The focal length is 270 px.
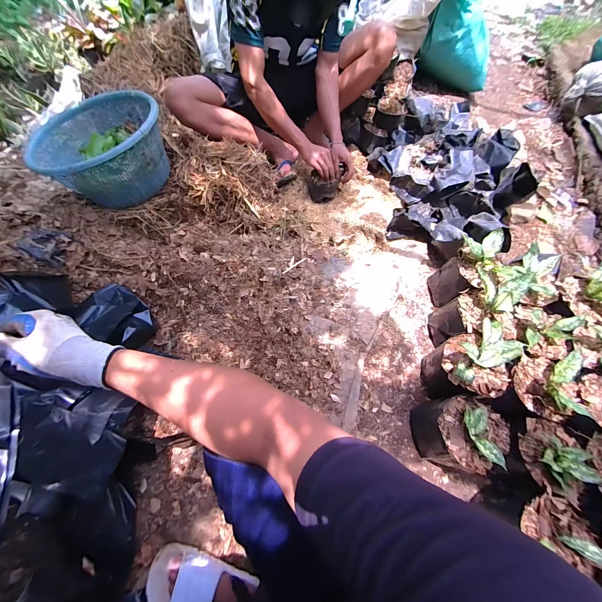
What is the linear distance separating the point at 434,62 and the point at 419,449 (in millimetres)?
1714

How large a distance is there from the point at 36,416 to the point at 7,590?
32.7cm

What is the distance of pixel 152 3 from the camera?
1322mm

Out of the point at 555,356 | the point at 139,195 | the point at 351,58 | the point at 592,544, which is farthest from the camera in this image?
the point at 351,58

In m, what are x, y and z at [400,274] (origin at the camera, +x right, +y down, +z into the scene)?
(0.346, -0.092, 0.935)

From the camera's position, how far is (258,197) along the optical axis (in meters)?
0.93

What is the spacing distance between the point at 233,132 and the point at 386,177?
61.5 cm

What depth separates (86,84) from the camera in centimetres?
113.5

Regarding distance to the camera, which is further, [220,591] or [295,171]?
[295,171]

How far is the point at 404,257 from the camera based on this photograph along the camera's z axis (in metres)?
0.96

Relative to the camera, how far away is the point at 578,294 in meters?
0.75

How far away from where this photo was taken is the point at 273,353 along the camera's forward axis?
77.0 cm

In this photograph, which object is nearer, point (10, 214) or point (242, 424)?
point (242, 424)

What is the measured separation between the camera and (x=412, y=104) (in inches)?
43.50

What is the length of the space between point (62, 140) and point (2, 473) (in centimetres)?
88.0

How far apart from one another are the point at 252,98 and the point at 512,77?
5.410ft

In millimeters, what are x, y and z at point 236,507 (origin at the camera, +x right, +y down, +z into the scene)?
(-83, 269, 349)

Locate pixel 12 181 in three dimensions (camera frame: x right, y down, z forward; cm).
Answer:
(-121.0, -50.3, 112.7)

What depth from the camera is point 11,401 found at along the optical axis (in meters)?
0.33

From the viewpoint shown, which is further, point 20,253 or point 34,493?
point 20,253

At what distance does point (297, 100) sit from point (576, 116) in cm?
134.4

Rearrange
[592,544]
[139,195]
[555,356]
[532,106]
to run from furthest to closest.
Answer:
[532,106], [139,195], [555,356], [592,544]

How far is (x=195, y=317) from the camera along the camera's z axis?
2.577ft
